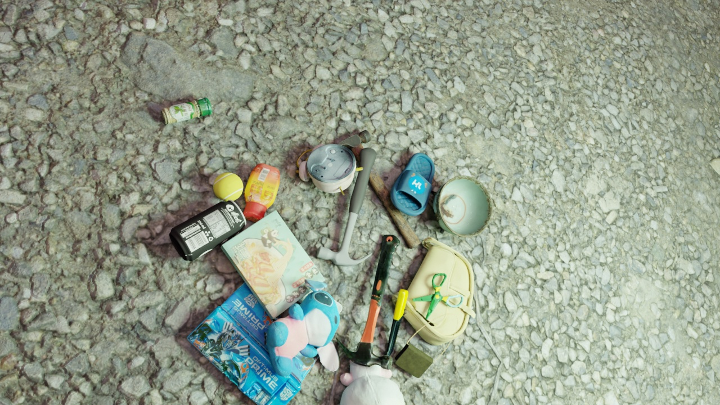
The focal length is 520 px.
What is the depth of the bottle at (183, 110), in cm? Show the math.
Edges: (162, 116), (211, 105)
Actual size across the view: about 11.5 cm
Size in the image = sqrt((211 - 162)^2 + (116 - 105)^2) = 50 px
Depth = focal length * actual size / size in the image = 520 * 11.5 / 50 = 119.6 cm
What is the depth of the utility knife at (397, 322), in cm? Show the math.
Edges: (404, 289), (387, 355)
Actual size across the view: about 16.0 cm
Size in the image = sqrt((404 - 387)^2 + (355 - 289)^2) = 68 px
Depth = focal length * actual size / size in the image = 520 * 16.0 / 68 = 122.4 cm
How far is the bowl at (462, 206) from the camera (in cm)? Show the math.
Edges: (463, 175), (463, 236)
Actual size across the view: about 16.1 cm
Size in the image = 236 - 175 = 61 px
Depth = focal length * actual size / size in the image = 520 * 16.1 / 61 = 137.2 cm
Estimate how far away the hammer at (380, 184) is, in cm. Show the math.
Edges: (352, 136), (420, 241)
Actual size across the view: about 32.3 cm
Size in the image = sqrt((420 - 352)^2 + (241 - 136)^2) = 125 px
Depth = focal length * actual size / size in the image = 520 * 32.3 / 125 = 134.4 cm
